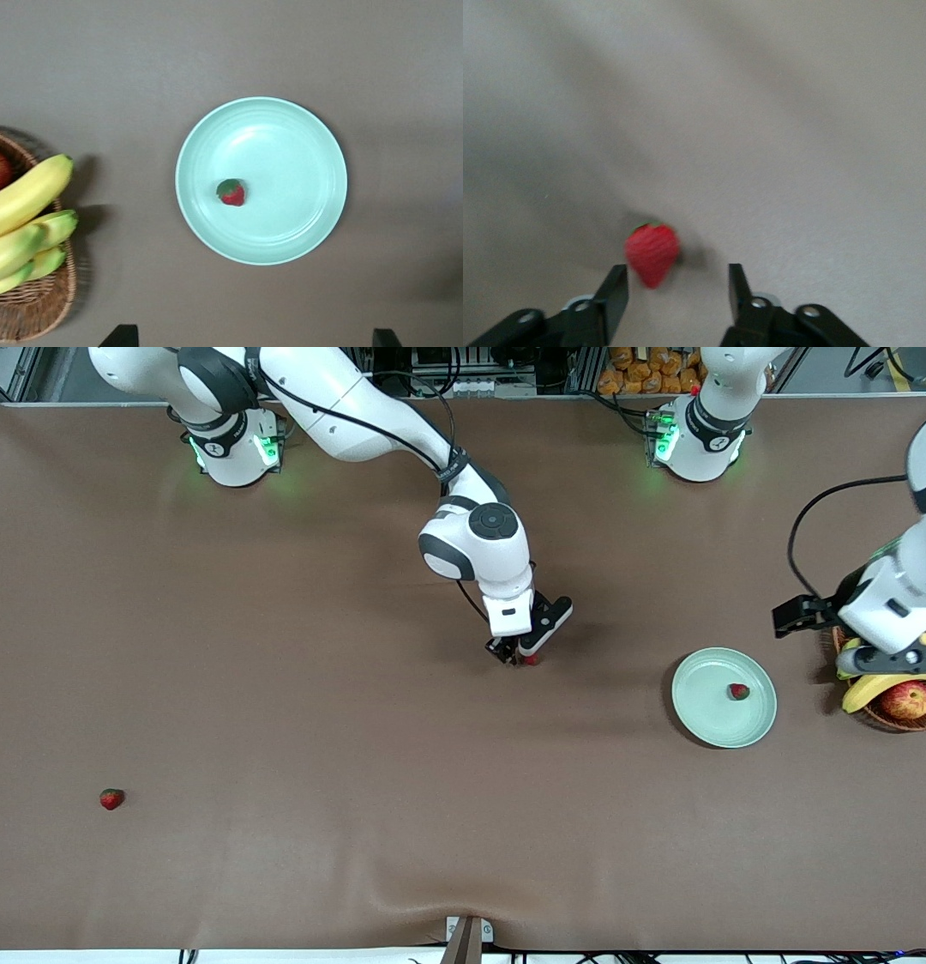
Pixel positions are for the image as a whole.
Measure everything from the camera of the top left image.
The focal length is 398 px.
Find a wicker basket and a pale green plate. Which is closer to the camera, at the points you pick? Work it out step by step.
Wicker basket: pixel (12, 303), depth ≈ 52.6 cm
Pale green plate: pixel (298, 146), depth ≈ 46.7 cm
Compare the depths: 46.7 < 52.6
Answer: pale green plate
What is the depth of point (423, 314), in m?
0.522
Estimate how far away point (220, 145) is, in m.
0.468
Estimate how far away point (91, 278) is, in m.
0.523
